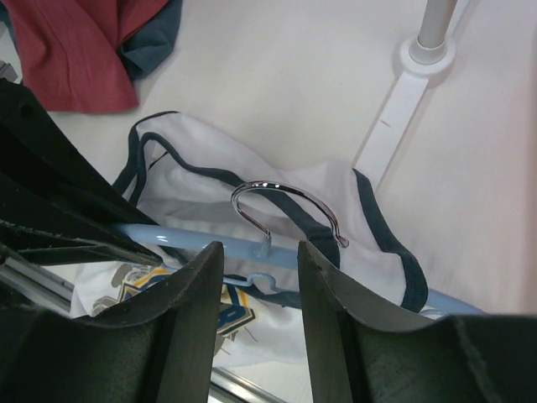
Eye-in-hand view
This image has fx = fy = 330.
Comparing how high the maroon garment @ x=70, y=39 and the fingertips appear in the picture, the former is higher.
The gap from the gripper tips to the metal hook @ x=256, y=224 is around 17 centimeters.
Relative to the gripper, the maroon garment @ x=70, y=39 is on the left.
